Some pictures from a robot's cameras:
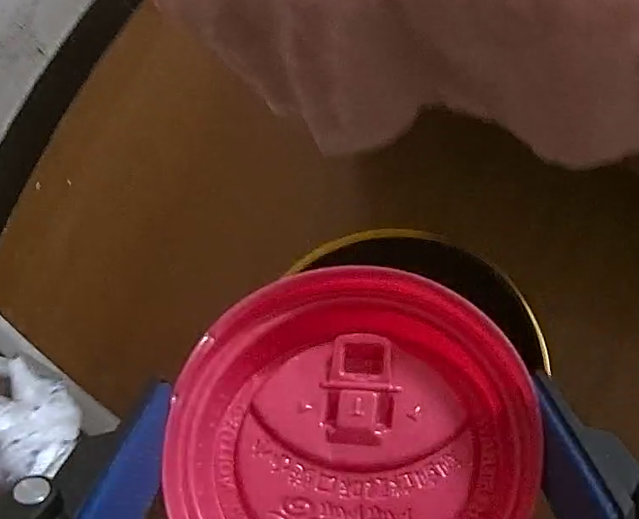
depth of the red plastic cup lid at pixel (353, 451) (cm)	11.0
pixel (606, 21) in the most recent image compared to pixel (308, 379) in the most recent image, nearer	pixel (308, 379) in the most recent image
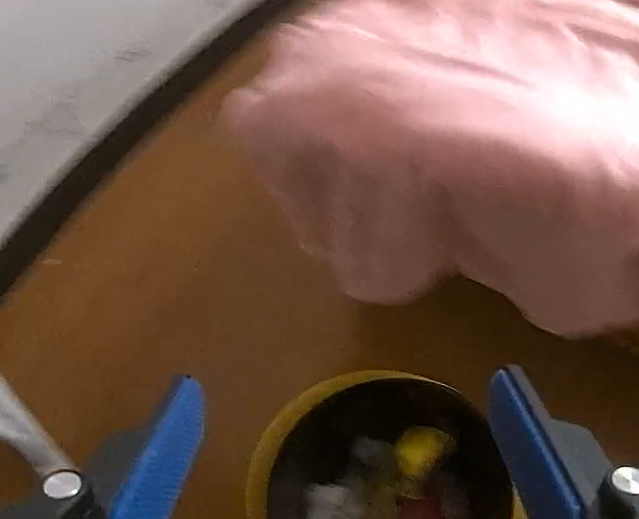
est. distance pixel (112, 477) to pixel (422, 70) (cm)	41.6
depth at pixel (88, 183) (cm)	103.8
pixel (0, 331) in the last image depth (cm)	90.6
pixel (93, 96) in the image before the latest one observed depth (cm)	95.2
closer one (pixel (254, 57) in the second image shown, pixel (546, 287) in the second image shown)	pixel (546, 287) in the second image shown
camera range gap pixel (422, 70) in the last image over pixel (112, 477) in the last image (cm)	34.0
